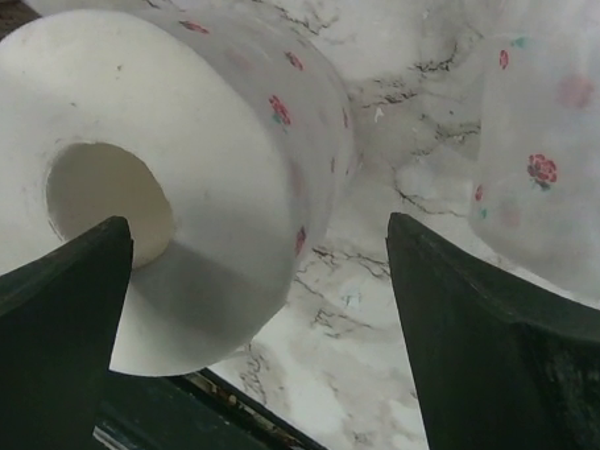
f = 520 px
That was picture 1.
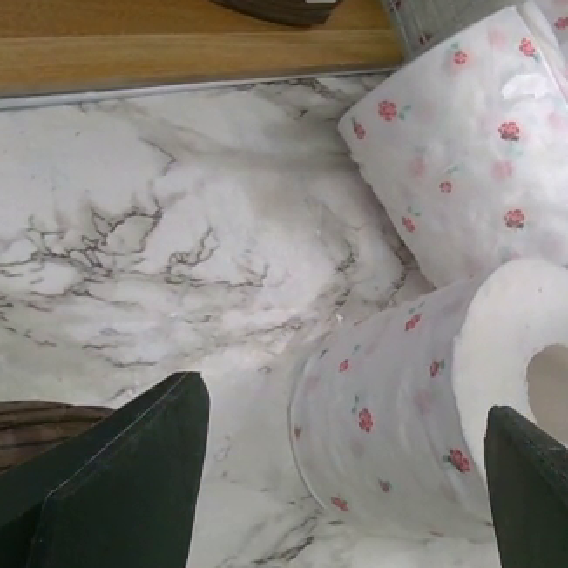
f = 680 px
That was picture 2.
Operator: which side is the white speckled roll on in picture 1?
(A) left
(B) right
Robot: A
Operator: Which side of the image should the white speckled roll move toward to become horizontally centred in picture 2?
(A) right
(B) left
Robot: B
